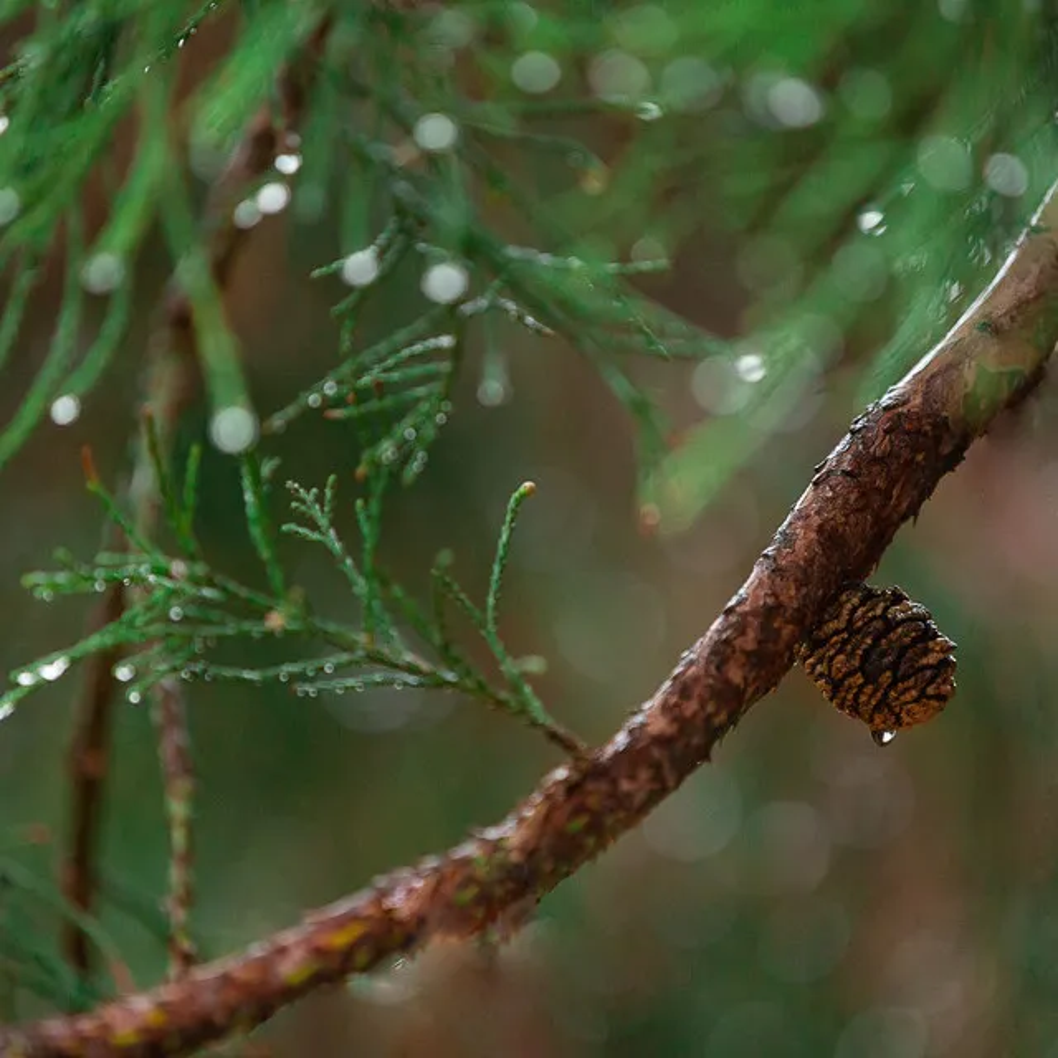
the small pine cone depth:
0.267 m
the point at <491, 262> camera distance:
0.337 m
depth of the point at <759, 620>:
0.257 m
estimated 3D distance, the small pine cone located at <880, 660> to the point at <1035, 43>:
0.097 m
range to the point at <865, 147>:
0.369 m
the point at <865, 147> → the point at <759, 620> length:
0.140 m
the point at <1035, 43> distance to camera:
0.302 m
